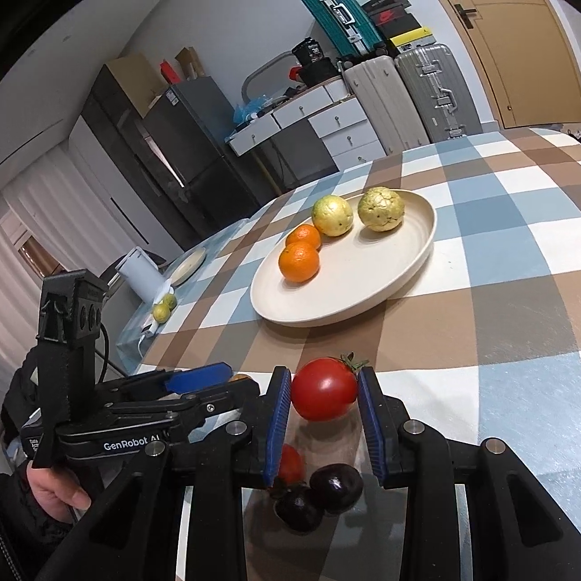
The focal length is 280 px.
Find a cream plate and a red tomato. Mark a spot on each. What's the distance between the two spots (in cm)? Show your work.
Cream plate: at (366, 265), depth ~ 25.1 cm
Red tomato: at (323, 388), depth ~ 11.4 cm
Offset in the image plane ~ 8.5 cm
Depth offset = 25.1 - 11.4 = 13.7 cm
Distance = sqrt(offset in the image plane**2 + depth offset**2) = sqrt(8.5**2 + 13.7**2) = 16.1 cm
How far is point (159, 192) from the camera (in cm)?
228.3
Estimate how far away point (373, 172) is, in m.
0.437
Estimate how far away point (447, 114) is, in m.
1.172
